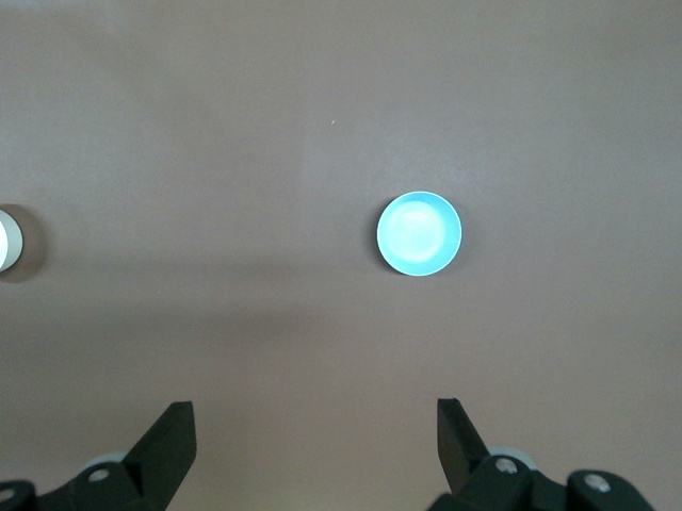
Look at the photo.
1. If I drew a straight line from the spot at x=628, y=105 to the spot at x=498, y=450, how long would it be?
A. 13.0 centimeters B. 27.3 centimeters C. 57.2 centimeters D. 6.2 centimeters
C.
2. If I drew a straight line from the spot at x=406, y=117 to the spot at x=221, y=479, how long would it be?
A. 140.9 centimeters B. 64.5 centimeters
B.
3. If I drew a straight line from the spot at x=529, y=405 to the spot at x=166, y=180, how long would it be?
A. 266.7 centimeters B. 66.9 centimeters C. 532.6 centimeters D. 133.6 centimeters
B.
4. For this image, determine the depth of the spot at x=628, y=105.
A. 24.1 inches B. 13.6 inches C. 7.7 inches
A.
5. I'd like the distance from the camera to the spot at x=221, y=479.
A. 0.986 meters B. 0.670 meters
B.
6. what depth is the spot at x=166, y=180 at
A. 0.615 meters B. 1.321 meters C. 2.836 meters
A.
